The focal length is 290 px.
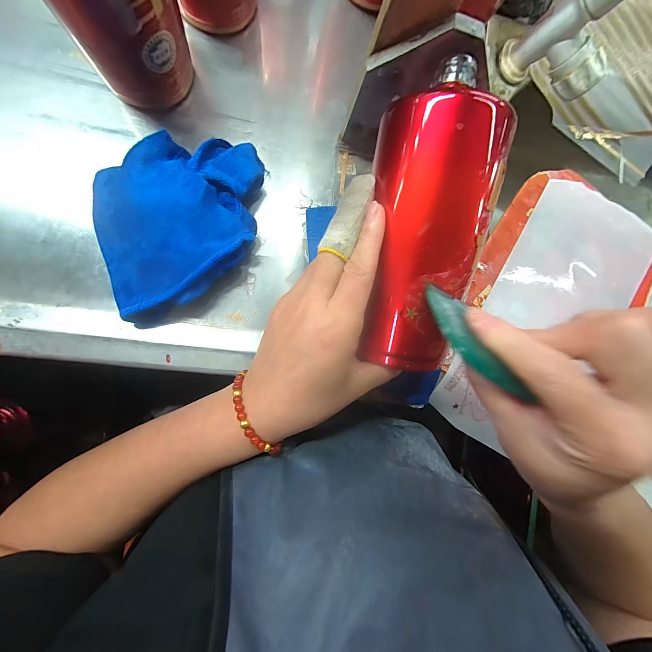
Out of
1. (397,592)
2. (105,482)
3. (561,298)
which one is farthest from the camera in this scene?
(561,298)

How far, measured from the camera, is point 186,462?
0.633 ft

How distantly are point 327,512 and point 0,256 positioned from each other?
1.032 feet

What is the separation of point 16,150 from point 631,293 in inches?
24.44

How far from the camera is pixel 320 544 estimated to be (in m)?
0.154

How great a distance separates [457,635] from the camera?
13.0 cm

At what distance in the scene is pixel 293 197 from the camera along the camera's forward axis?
282 mm

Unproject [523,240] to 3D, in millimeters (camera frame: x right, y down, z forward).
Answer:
(214, -93, 312)

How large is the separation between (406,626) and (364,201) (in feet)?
0.734

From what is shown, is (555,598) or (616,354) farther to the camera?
(555,598)

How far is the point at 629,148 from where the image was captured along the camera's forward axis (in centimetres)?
38.9

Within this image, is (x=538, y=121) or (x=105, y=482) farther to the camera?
(x=538, y=121)

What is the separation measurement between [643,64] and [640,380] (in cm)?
45.3

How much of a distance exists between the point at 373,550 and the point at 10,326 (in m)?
0.312

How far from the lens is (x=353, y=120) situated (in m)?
0.241

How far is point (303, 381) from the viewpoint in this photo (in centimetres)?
17.4

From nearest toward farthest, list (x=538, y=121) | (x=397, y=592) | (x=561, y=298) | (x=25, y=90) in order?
(x=397, y=592)
(x=25, y=90)
(x=561, y=298)
(x=538, y=121)

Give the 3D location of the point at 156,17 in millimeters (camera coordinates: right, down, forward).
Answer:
(-109, -197, 184)

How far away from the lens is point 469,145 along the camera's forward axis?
0.568ft

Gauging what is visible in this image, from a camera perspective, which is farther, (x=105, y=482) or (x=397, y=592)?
(x=105, y=482)

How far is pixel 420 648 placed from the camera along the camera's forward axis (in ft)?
0.413

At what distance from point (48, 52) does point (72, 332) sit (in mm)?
229

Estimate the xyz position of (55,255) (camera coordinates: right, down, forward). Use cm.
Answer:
(-22.3, -5.8, 23.7)
